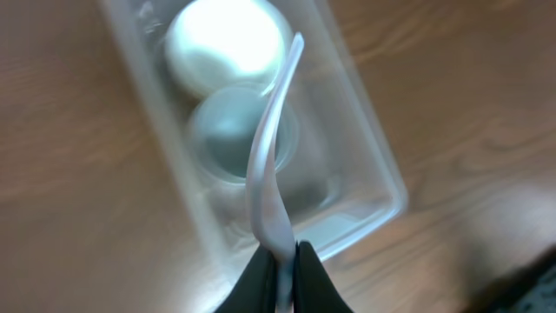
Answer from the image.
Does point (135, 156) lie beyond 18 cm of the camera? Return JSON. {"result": true}
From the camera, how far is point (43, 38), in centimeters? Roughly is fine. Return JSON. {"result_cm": 31}
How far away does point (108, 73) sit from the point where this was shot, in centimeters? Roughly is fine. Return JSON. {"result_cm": 32}
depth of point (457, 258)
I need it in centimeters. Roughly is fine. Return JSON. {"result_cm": 40}
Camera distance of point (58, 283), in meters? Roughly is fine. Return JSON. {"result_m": 0.29}
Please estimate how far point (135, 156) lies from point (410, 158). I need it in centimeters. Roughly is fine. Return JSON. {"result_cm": 36}
